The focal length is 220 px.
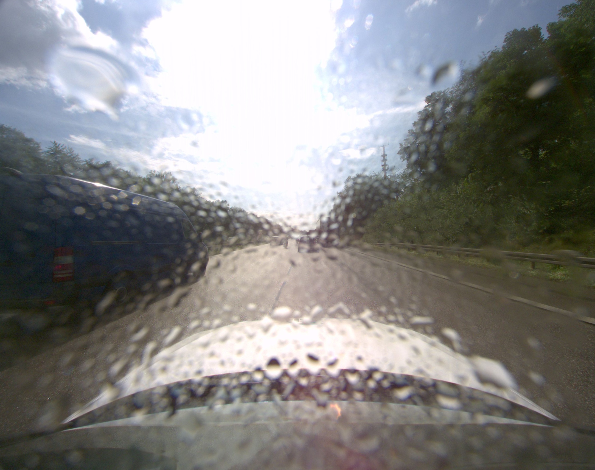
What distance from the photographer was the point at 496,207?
52.2ft

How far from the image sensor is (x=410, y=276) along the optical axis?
7814mm

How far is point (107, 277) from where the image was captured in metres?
4.58

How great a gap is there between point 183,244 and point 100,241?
280cm

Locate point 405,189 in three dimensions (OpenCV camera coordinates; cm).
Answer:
(2307, -976, 4966)

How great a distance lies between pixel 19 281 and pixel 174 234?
3538mm

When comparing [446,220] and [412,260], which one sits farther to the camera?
[446,220]

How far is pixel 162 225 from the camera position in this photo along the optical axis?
6.21 m

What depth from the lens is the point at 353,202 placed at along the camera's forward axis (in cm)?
5430

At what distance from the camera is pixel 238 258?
1533cm

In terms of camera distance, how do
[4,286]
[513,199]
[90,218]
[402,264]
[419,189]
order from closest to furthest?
1. [4,286]
2. [90,218]
3. [402,264]
4. [513,199]
5. [419,189]

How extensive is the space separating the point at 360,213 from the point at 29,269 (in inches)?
1989

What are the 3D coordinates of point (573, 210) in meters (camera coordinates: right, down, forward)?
(13.35, -1.11, 10.92)

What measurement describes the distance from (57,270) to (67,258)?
23cm

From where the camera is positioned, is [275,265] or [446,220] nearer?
[275,265]

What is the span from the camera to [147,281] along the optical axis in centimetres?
553

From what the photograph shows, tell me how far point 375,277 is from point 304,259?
650 centimetres

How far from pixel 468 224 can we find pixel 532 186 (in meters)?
4.04

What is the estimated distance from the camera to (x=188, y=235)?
24.7ft

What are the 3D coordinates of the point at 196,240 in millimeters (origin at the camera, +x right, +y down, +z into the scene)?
(-3546, 231, 7482)

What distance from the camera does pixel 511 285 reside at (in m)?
6.34

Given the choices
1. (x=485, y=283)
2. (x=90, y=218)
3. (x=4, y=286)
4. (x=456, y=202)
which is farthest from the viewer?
(x=456, y=202)

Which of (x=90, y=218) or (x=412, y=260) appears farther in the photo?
(x=412, y=260)
